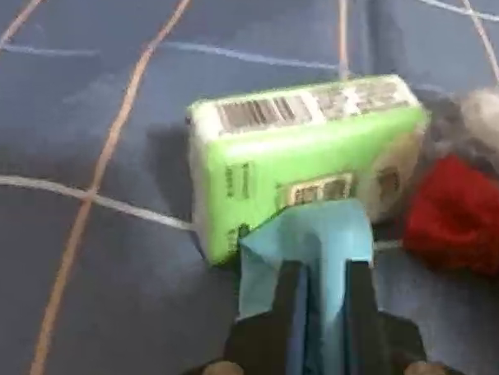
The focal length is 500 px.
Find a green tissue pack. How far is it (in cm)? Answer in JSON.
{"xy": [263, 153], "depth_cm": 12.9}
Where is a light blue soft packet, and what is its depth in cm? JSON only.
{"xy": [322, 235], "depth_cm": 12.0}
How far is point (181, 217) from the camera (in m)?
0.16
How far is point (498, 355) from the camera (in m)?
0.14
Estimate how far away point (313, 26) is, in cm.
25.9
